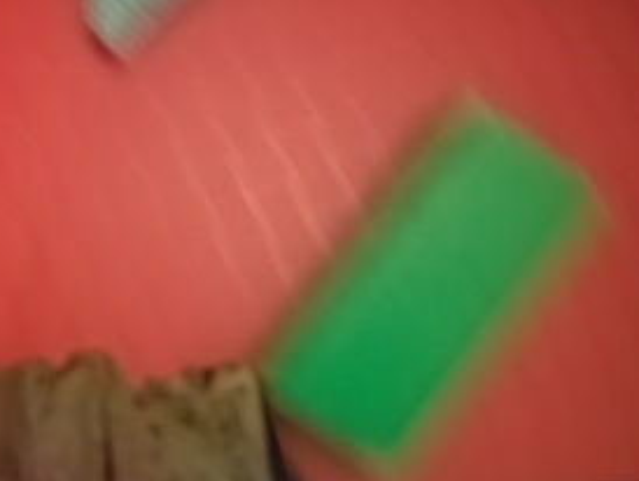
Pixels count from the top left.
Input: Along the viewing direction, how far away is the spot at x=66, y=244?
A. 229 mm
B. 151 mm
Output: B.
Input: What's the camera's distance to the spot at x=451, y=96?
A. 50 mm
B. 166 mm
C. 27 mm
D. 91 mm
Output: B.
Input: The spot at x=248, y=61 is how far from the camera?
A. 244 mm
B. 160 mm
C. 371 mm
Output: B.
